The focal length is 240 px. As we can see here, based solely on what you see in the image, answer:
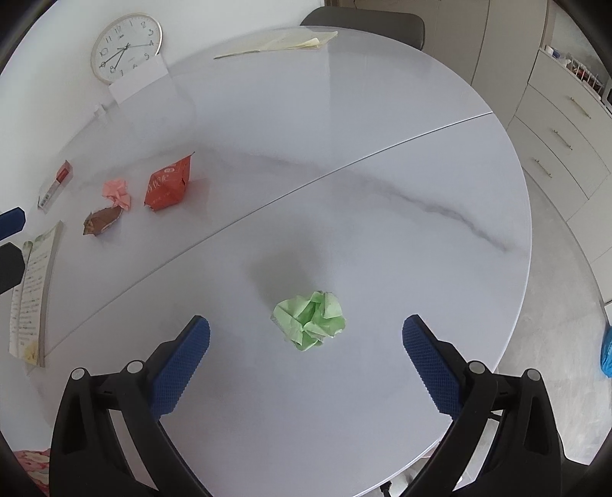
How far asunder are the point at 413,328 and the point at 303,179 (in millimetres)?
161

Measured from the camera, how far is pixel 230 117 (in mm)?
275

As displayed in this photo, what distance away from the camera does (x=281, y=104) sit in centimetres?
27.4

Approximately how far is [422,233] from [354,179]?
0.253 ft

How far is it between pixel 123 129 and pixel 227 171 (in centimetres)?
37.3

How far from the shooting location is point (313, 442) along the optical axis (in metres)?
0.120

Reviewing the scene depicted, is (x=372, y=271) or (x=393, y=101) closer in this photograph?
(x=372, y=271)

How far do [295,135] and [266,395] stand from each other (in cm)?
24.9

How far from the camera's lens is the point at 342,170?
210 mm

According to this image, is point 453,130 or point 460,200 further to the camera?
point 453,130

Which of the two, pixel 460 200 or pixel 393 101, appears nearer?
pixel 460 200

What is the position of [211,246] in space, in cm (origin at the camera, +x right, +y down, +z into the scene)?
(-8.0, -0.5, 19.0)

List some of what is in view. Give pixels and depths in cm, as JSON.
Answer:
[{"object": "crumpled green paper ball", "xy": [311, 324], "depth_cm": 13.3}, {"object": "white marble table", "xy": [344, 153], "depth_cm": 22.0}]

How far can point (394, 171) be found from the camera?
0.674 ft

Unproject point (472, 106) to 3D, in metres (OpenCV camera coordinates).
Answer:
(0.276, -0.242, 0.260)

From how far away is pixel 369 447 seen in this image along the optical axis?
0.375ft

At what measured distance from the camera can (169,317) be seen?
16.6cm

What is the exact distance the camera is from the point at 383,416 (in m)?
0.123
